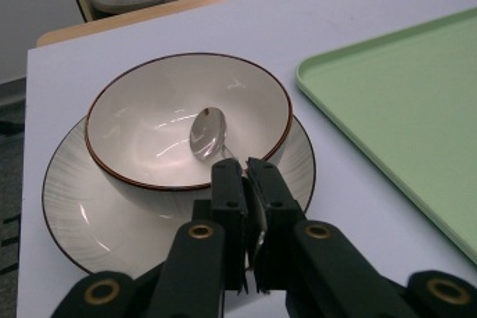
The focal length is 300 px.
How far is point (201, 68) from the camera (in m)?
0.21
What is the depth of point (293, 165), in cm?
20.0
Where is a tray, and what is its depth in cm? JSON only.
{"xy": [408, 88], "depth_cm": 27.3}
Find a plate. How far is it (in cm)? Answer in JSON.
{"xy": [111, 236], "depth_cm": 19.0}
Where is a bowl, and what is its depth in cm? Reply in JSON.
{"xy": [146, 107], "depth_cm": 20.6}
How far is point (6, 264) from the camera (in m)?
0.88
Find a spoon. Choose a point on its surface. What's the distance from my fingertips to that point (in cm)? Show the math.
Where the fingertips would meet: pixel (236, 186), depth ~ 11.4 cm
Spoon: pixel (210, 125), depth ~ 20.7 cm
Ahead = object depth - fingertip depth = 20.7 - 11.4 = 9.3 cm
Right of the fingertips ~ -1.0 cm
Down from the fingertips ~ -3.6 cm
Distance = sqrt(ahead**2 + right**2 + down**2) = sqrt(9.3**2 + (-1.0)**2 + (-3.6)**2) = 10.0 cm
